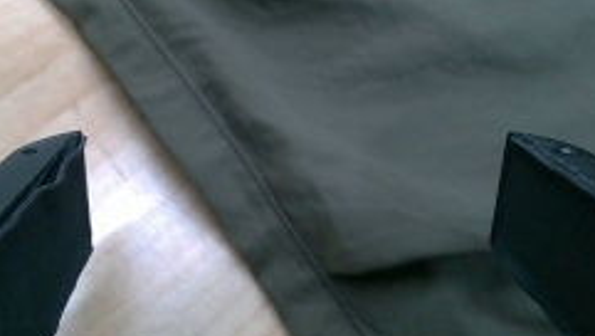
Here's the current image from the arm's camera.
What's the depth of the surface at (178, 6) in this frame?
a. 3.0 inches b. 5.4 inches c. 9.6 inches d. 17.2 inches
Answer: b
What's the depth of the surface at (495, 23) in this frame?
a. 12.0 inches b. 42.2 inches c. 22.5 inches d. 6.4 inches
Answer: d
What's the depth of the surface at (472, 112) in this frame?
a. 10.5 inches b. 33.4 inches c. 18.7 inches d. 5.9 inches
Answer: d
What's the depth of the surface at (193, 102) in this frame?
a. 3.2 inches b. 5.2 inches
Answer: b
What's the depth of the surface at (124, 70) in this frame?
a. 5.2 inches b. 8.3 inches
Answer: a
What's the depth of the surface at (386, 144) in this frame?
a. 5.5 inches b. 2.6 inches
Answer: a
